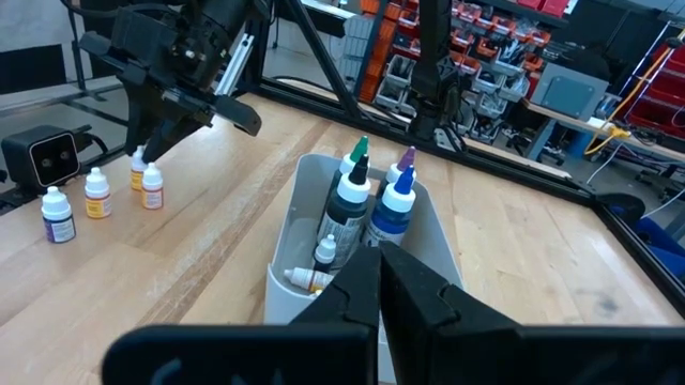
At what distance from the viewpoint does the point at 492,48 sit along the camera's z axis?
196.8 cm

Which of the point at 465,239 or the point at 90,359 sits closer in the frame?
the point at 90,359

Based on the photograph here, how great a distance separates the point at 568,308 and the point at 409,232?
209 millimetres

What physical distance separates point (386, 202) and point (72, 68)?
2.70 meters

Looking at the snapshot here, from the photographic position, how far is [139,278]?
274mm

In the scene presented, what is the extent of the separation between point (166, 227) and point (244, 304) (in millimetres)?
116

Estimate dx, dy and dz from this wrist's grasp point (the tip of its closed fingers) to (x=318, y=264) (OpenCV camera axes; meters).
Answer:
(-0.034, 0.044, 0.200)

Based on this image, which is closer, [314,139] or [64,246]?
[64,246]

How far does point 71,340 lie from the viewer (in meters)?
0.22

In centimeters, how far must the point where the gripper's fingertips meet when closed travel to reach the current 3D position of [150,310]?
22.2

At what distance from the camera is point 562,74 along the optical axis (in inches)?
77.90

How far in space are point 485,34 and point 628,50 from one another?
2.47 m

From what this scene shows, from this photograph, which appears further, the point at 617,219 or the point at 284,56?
the point at 284,56

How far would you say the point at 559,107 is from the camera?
2057 millimetres

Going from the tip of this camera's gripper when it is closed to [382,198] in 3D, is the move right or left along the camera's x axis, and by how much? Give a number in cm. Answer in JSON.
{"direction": "right", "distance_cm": 2.3}

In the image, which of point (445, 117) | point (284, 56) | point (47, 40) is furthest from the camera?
point (284, 56)

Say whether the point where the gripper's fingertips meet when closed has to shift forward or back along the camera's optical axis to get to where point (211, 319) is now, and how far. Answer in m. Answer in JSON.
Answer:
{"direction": "forward", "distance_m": 0.152}

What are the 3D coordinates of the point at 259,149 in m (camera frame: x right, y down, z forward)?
(-0.125, -0.067, 0.509)

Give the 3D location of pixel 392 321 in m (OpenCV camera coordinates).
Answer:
(0.012, 0.031, 0.086)

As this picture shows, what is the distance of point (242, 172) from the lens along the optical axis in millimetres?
442

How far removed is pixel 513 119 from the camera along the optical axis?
2.30 metres

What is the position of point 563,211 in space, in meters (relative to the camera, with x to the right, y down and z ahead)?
(0.393, 0.029, 0.616)

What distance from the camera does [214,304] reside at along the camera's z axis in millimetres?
273

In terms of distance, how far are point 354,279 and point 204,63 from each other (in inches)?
12.35

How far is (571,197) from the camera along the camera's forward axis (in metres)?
0.67

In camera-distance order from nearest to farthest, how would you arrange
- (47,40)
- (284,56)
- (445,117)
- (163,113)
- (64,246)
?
1. (64,246)
2. (163,113)
3. (445,117)
4. (47,40)
5. (284,56)

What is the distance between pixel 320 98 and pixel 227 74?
7.45 inches
